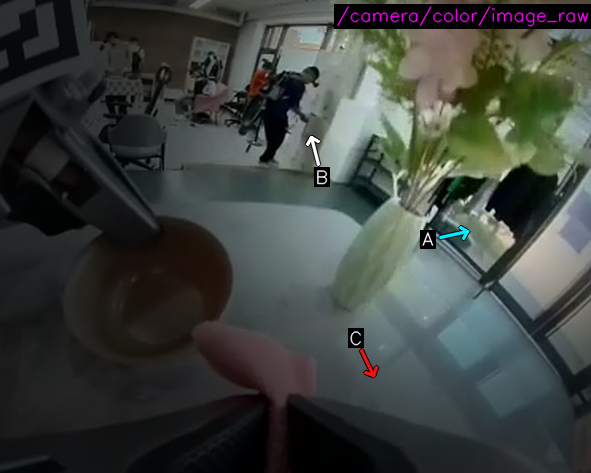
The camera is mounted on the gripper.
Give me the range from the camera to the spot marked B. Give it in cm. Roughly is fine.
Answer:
354
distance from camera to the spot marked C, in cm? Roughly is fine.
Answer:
20
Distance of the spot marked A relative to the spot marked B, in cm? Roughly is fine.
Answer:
246
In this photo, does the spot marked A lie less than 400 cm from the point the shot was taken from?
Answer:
yes
